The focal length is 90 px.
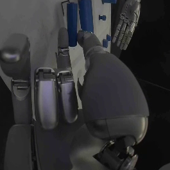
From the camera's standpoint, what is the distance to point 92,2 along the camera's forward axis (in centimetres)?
17.5

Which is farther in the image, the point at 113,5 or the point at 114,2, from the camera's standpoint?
the point at 113,5

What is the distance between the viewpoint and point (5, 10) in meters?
0.056

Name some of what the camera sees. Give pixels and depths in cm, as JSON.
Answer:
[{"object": "cylinder", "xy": [85, 14], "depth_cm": 13.5}]

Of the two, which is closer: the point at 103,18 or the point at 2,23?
the point at 2,23

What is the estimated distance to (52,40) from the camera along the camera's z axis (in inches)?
5.04

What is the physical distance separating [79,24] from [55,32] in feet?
0.176

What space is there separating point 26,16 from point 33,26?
17mm

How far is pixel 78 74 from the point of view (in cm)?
21.1

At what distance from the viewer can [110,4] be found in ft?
0.879

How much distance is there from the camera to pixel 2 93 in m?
0.088

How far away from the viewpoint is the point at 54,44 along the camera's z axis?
0.134 metres

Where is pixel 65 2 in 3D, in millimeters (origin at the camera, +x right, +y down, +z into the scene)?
(-31, -107, 112)

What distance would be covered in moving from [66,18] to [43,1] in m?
0.047

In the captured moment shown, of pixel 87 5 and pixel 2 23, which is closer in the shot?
pixel 2 23

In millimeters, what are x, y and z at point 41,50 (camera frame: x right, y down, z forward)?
(-68, -40, 118)

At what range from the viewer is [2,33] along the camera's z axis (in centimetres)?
6.4
